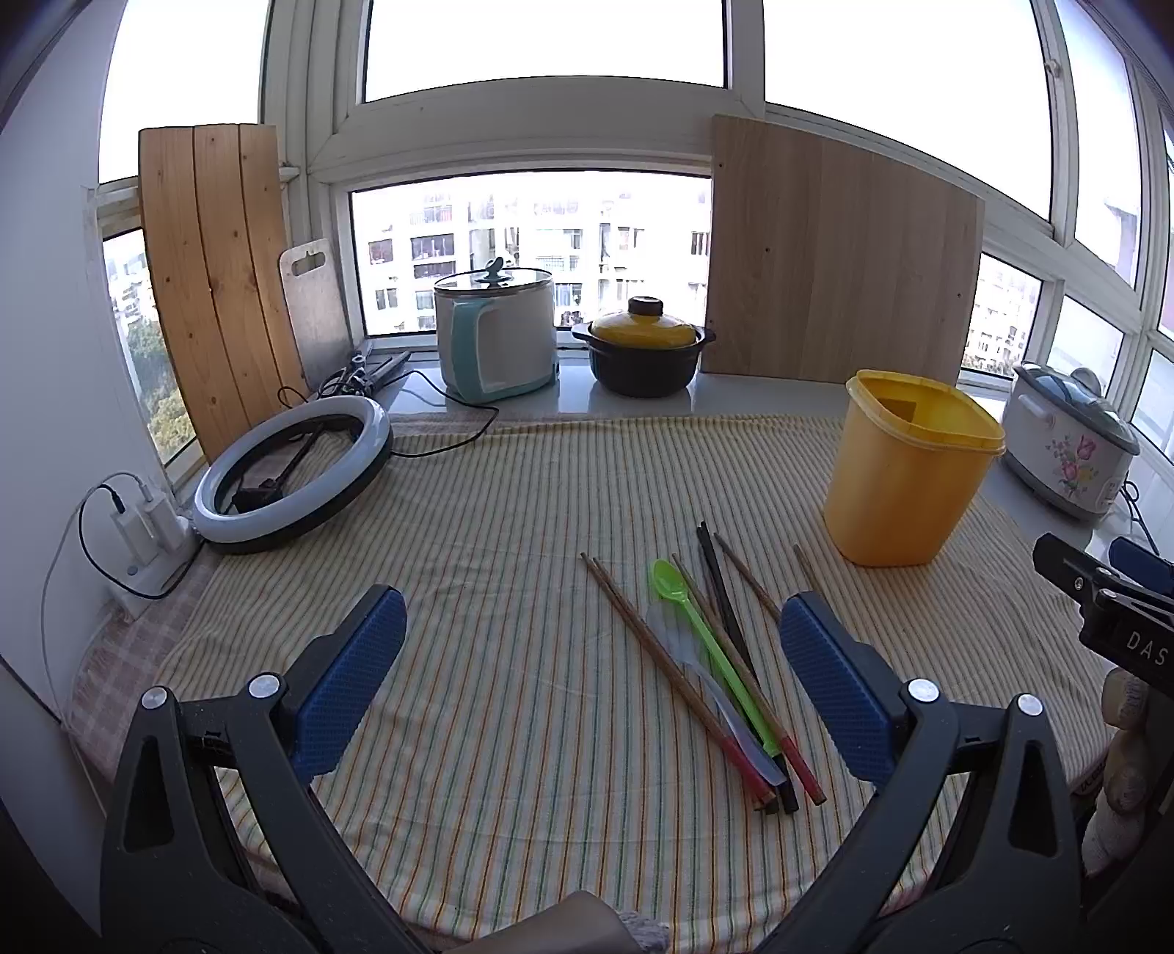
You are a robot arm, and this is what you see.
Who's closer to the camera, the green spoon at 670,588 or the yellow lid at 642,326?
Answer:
the green spoon
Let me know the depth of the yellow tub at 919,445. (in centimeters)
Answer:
about 25.3 centimeters
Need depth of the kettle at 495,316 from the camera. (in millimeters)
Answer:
about 517 millimeters
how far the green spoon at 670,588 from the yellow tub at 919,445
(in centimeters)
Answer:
about 20.9 centimeters
